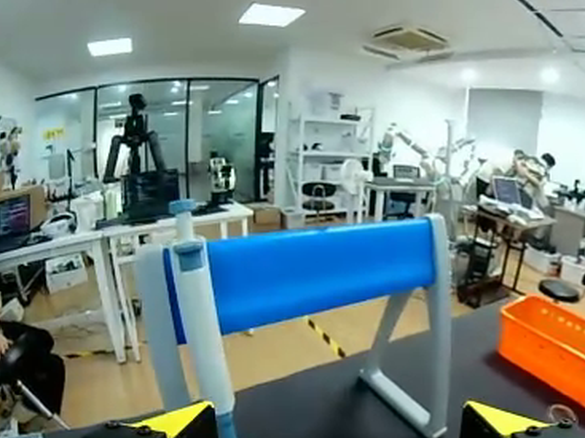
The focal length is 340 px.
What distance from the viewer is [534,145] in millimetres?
4344

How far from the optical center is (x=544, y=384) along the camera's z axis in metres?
0.398

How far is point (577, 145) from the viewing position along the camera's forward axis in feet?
11.955

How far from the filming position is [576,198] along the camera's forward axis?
3188mm

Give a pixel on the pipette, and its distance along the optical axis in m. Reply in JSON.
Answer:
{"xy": [204, 348], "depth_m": 0.203}

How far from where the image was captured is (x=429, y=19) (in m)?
2.971

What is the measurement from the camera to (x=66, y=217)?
5.060 feet

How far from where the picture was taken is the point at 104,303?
1536 mm

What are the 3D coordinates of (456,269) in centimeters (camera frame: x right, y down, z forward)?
(128.7, 37.1, 242.1)

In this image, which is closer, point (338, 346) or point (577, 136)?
point (338, 346)

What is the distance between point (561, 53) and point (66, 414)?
200.55 inches

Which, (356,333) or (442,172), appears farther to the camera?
(442,172)

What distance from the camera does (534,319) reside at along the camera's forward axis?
1.742ft

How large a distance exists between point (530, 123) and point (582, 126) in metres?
0.956

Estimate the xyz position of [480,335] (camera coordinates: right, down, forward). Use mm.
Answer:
(370, 220, 564)

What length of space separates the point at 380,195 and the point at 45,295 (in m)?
3.305

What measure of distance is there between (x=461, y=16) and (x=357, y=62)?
232.6 centimetres

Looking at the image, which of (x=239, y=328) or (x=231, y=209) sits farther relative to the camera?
(x=231, y=209)
